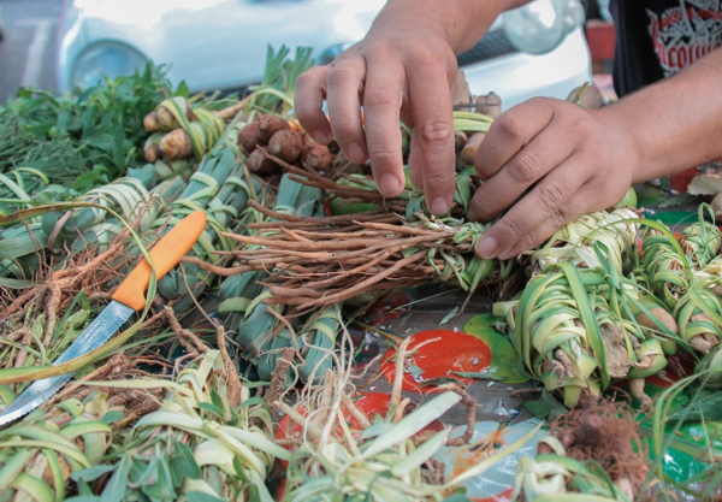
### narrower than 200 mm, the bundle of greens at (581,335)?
Yes.

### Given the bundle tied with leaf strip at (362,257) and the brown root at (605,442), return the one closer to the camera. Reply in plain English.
The brown root, it seems.

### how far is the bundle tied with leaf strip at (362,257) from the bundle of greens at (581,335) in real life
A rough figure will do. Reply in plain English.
191 mm

